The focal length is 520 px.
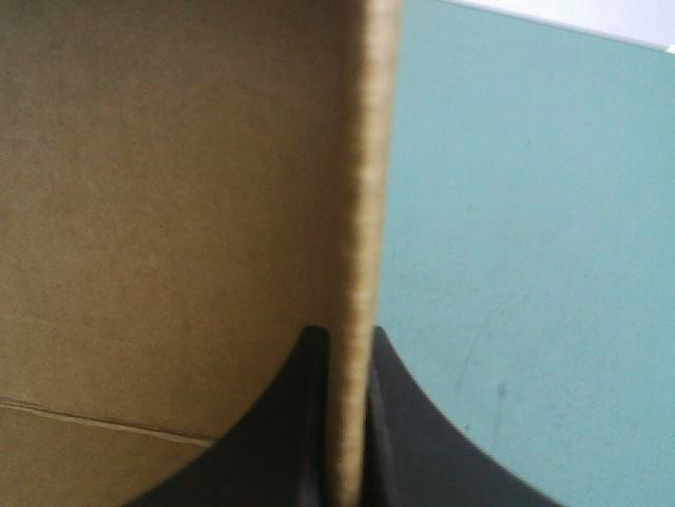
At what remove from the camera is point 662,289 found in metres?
0.41

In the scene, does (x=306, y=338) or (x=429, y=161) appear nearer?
(x=306, y=338)

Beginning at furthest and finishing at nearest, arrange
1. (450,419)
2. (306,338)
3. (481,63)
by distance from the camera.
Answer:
1. (481,63)
2. (450,419)
3. (306,338)

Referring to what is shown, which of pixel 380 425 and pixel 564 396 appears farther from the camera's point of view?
pixel 564 396

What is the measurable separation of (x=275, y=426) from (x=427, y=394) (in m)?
0.32

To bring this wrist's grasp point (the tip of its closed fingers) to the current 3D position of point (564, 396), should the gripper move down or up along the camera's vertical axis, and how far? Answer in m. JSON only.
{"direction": "down", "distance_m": 0.089}

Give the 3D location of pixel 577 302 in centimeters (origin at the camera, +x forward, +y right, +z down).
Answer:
(40.2, 18.5, 5.6)

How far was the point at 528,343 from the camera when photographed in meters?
0.39

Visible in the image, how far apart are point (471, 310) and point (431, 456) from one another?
1.106 feet

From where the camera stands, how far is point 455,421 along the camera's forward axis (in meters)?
0.37

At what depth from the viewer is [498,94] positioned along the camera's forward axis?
1.500 ft

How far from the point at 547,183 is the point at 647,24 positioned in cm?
20.2

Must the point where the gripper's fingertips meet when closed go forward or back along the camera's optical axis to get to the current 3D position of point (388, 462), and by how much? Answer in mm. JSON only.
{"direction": "back", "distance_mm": 53}

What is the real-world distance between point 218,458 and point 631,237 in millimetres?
435

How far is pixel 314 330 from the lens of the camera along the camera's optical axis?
0.12 metres

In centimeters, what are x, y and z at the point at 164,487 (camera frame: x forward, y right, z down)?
(6.2, -2.0, 3.0)

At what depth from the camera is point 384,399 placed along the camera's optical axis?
8.7 cm

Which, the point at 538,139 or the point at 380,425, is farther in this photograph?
the point at 538,139

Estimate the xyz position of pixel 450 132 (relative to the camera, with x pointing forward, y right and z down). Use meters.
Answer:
(0.442, 0.097, -0.081)

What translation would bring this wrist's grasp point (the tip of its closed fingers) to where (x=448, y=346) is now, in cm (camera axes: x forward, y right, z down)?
(26.2, 8.2, 5.5)

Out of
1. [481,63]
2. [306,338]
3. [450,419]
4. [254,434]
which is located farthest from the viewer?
[481,63]

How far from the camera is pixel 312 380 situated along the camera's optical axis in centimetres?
9.3

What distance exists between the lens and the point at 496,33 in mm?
478

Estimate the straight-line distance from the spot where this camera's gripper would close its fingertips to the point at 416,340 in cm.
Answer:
27.3

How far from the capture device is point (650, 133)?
455 millimetres

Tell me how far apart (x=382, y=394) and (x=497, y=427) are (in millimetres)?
320

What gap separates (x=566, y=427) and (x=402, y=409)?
13.58 inches
